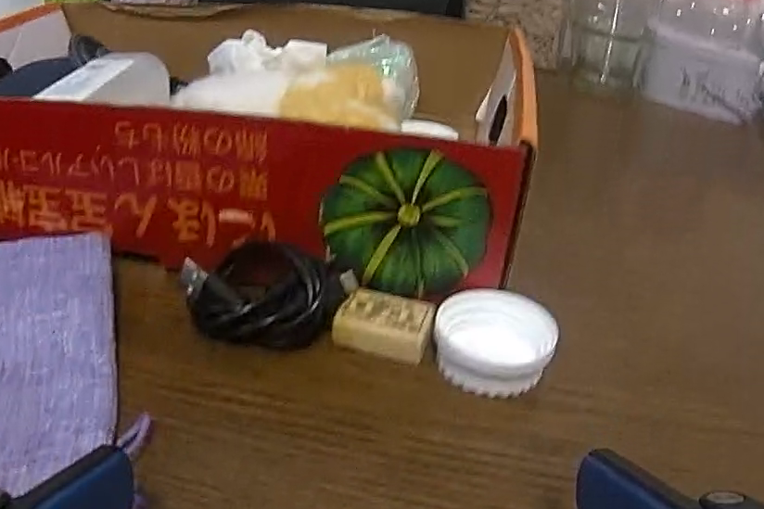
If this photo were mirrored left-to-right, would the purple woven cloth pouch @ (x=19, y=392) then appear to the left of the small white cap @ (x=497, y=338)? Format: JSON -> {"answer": "no"}
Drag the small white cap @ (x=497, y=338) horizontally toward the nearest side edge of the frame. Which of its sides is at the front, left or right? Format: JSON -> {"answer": "right"}
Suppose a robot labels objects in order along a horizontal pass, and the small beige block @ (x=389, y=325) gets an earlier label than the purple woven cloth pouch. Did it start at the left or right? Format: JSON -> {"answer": "right"}
